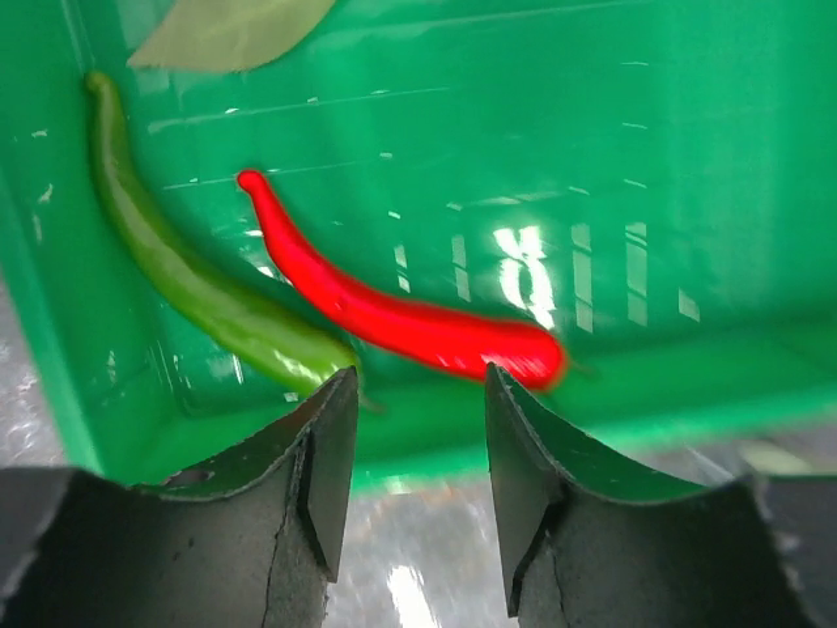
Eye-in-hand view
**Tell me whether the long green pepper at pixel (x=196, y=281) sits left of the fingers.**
Yes.

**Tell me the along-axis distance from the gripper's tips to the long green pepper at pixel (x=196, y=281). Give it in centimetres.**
6.3

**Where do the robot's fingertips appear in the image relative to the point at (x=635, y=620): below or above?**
Above.

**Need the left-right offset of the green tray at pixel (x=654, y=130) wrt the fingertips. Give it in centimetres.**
right: 10.7

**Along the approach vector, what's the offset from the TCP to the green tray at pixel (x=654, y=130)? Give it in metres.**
0.134

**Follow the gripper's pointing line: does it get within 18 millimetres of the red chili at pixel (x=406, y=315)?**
No.

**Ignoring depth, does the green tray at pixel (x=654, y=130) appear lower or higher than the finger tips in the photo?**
Higher.

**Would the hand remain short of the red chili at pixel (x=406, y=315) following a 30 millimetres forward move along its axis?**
Yes.

